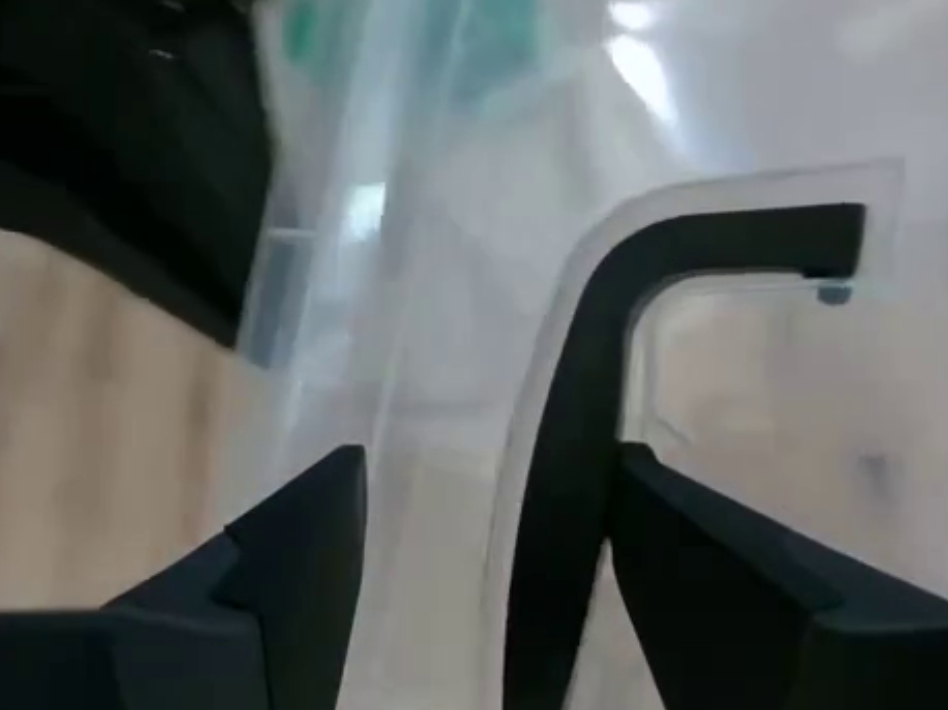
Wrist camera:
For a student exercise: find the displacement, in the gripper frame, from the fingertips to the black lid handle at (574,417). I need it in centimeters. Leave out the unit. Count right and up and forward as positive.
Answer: [1.0, 1.6, -1.2]
